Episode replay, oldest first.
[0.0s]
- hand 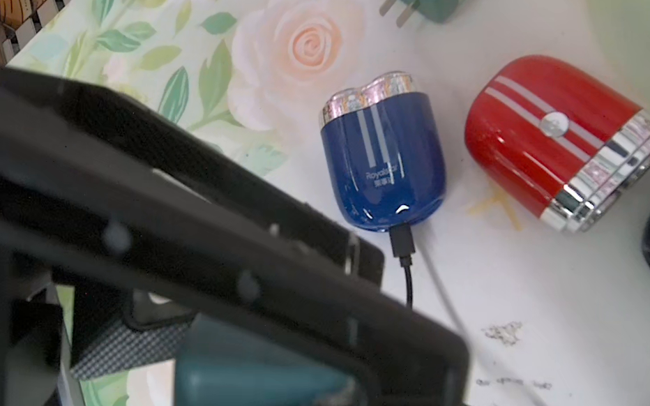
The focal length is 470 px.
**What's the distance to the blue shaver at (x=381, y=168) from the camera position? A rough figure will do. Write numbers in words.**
twenty-two centimetres

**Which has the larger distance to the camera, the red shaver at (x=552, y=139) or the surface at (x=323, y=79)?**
the surface at (x=323, y=79)

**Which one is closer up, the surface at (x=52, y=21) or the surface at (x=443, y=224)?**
the surface at (x=443, y=224)

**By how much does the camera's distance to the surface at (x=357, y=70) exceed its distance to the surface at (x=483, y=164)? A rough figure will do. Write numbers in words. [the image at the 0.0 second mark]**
five centimetres

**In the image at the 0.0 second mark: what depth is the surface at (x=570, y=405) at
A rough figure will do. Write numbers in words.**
twenty centimetres

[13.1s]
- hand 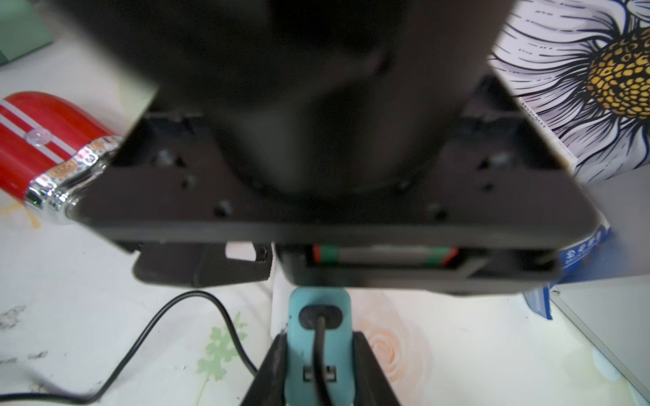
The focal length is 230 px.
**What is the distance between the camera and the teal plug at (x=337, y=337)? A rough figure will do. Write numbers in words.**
nine centimetres

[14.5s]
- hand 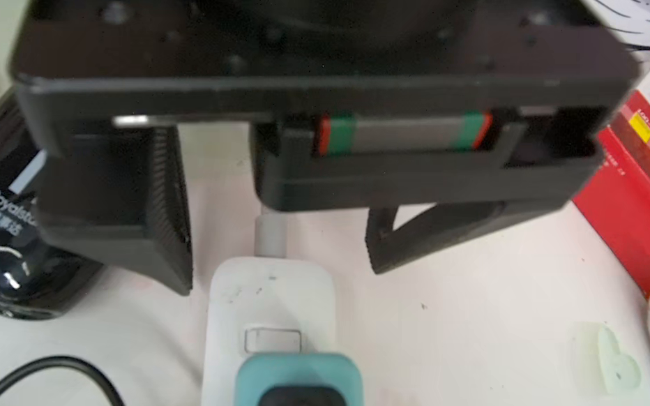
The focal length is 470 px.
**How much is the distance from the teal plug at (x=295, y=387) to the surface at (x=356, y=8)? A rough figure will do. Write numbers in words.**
six centimetres

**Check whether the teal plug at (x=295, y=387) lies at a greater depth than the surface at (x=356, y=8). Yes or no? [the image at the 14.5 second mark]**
yes

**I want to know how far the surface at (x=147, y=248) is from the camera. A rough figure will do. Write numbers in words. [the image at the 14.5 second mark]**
nine centimetres

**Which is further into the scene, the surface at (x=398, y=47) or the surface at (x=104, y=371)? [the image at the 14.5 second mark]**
the surface at (x=104, y=371)

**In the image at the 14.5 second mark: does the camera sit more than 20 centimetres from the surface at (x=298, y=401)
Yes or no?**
no

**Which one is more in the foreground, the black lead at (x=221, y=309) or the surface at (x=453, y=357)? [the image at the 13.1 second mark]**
the black lead at (x=221, y=309)

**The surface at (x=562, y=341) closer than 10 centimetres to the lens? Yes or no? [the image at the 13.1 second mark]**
no

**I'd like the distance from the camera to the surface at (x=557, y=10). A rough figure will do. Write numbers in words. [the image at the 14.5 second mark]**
nine centimetres

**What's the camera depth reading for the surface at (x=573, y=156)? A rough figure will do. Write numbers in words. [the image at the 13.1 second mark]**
twenty-eight centimetres

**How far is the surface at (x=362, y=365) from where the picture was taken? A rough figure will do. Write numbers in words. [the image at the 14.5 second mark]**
nineteen centimetres

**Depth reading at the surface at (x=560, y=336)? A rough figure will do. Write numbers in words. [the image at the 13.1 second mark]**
twenty-three centimetres

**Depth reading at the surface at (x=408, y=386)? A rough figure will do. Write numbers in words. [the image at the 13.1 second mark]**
seventeen centimetres

